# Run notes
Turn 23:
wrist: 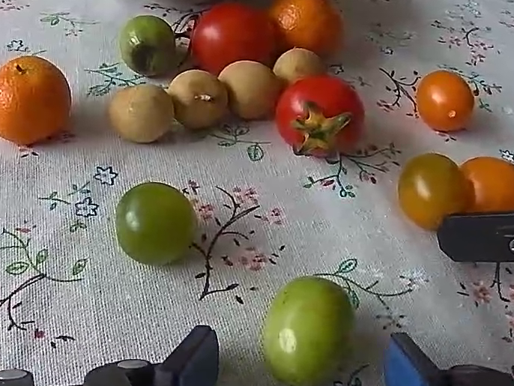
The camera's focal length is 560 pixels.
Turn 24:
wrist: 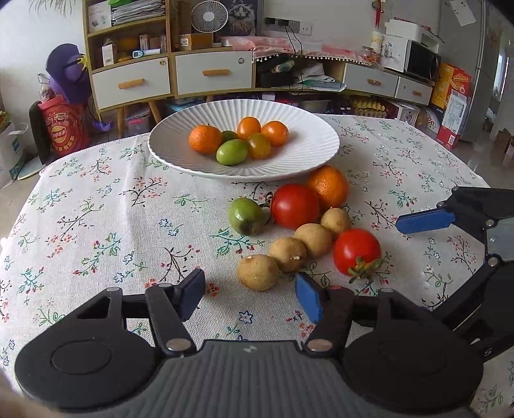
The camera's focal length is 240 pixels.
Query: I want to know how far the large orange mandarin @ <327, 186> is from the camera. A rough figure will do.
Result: Estimated at 8 inches.
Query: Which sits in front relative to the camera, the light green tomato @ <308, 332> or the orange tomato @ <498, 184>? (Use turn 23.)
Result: The light green tomato, by the look of it.
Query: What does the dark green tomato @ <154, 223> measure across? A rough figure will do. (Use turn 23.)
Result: 1 inch
